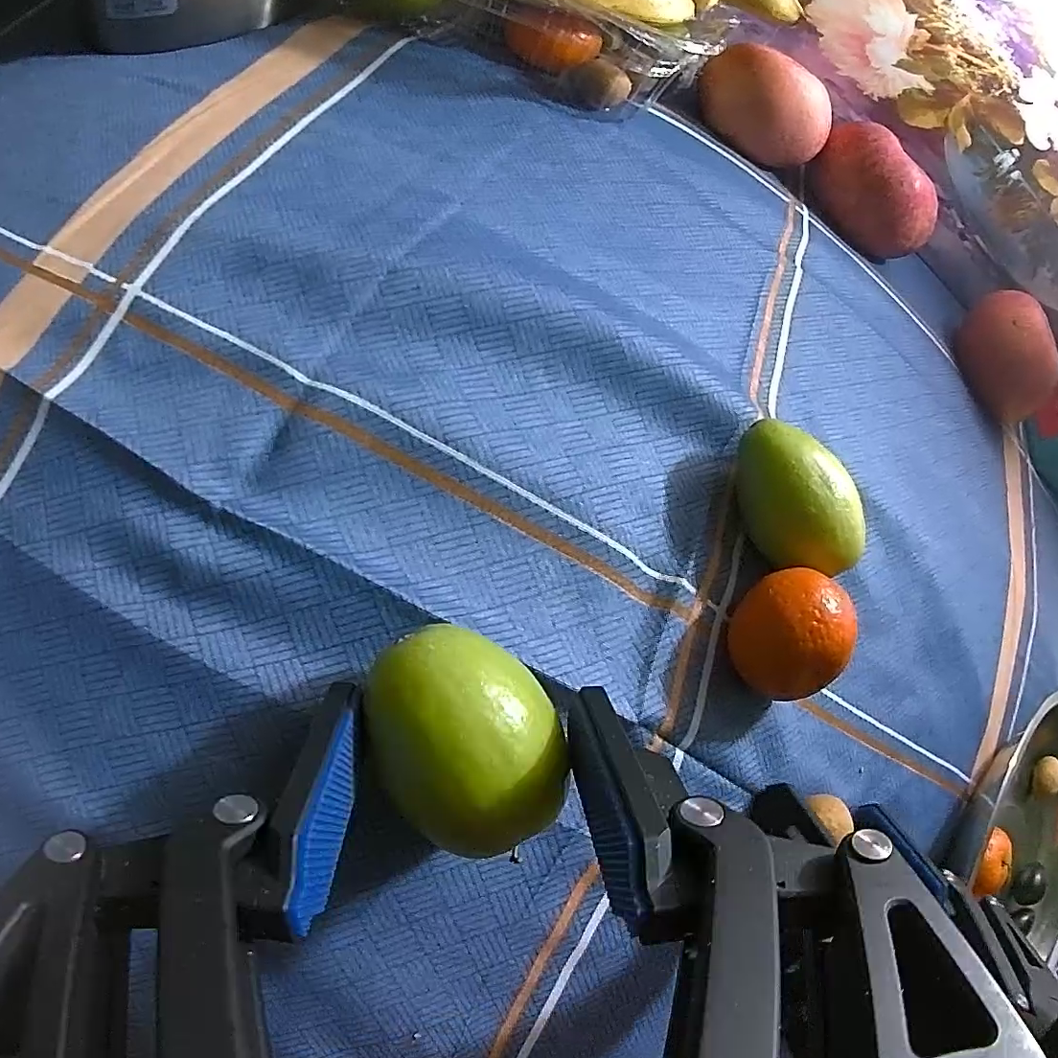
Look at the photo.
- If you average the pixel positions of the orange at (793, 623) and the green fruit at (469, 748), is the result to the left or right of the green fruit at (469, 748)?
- right
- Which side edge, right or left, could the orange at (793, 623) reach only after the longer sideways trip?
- left
